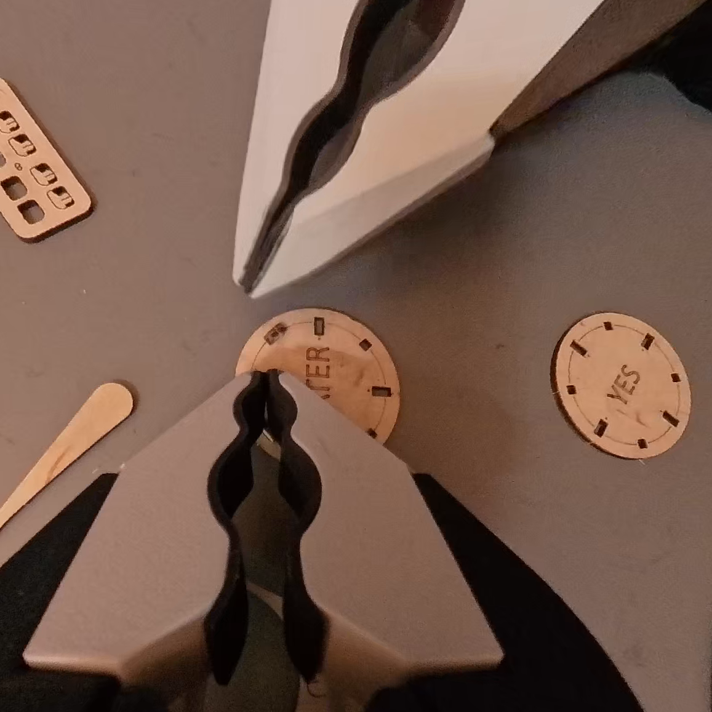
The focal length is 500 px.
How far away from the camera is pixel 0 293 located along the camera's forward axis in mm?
134

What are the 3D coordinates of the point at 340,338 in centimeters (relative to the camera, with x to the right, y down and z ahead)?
(-0.7, -0.3, 16.3)

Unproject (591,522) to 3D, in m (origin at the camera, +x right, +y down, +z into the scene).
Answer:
(0.075, 0.057, 0.172)

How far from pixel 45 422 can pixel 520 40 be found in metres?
0.14

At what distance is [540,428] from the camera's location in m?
0.18

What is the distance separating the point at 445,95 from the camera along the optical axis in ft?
0.38

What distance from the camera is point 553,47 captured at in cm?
11.2

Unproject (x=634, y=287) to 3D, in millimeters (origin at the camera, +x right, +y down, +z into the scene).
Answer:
(99, -21, 212)

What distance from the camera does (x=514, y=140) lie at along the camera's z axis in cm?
21.8

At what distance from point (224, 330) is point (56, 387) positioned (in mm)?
52

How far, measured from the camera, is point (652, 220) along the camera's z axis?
22.6 cm

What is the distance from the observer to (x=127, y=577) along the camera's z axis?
0.217 ft

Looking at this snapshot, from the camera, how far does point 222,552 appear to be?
0.07 m

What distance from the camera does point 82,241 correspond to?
0.485ft

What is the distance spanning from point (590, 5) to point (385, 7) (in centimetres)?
4.0
